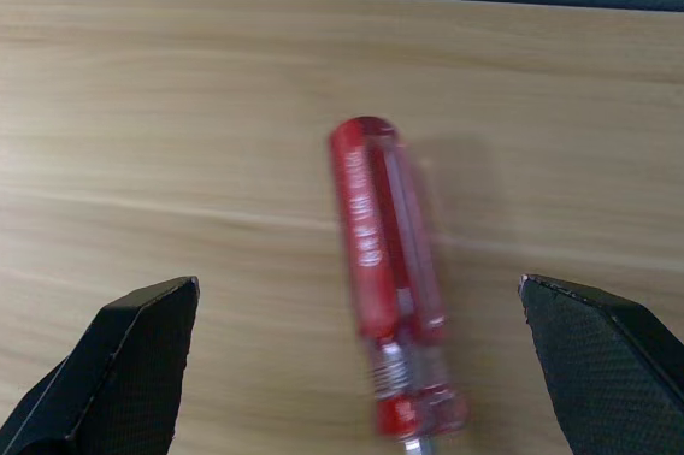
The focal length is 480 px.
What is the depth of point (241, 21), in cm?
19.3
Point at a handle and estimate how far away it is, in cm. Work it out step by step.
Pixel: (383, 272)
Edge pixels: (361, 118), (425, 435)
Span in pixels = √((425 − 361)² + (435 − 118)²) = 323 px
Actual span ≈ 9.5 cm
Depth = focal length × actual span ÷ span in pixels = 480 × 9.5 ÷ 323 = 14.1 cm
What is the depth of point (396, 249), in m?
0.14
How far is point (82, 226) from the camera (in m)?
0.16
